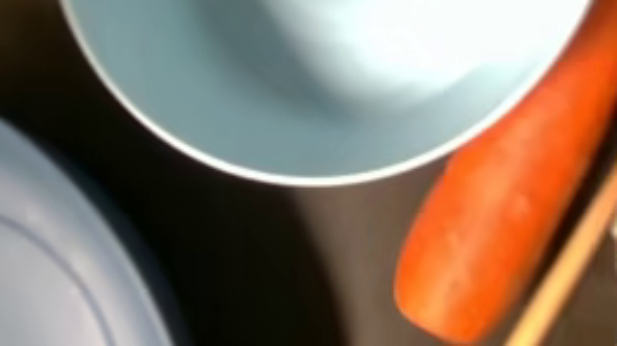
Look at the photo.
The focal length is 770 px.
[INFO] sensor-to-pixel <425, 24> distance: 19 cm
[INFO] pixel <15, 242> or pixel <399, 74> in front: Pixel <399, 74>
[INFO] pixel <271, 304> depth (from camera): 22 cm
[INFO] pixel <58, 129> depth value: 23 cm
